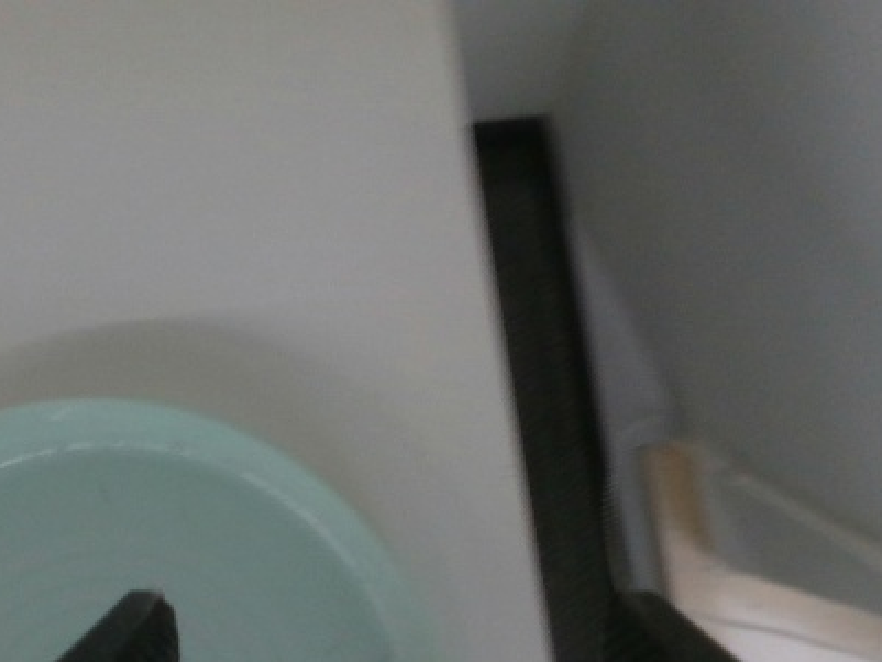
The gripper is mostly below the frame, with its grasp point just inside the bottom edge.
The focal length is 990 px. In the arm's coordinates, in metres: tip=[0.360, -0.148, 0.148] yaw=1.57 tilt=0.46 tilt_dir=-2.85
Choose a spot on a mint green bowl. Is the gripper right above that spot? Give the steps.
Mint green bowl: at (64, 504)
Going straight down, the gripper lands at: (445, 556)
Offset right in the picture ≈ -0.105 m
Offset up in the picture ≈ 0.013 m
Picture right, in the arm's axes = (cos(yaw), sin(yaw)) = (cos(1.57), sin(1.57)) = (0.001, 1.000)
Picture up, in the arm's axes = (-sin(yaw), cos(yaw)) = (-1.000, 0.001)
Move = offset right × picture right + offset up × picture up = -0.105 × (0.001, 1.000) + 0.013 × (-1.000, 0.001) = (-0.013, -0.105) m
New position = tip + move = (0.360, -0.148) + (-0.013, -0.105) = (0.347, -0.253) m
Length of the move = √((-0.013)² + (-0.105)²) = 0.106 m
Lined up (within 0.02 m)? 0.106 ≥ 0.02, so no
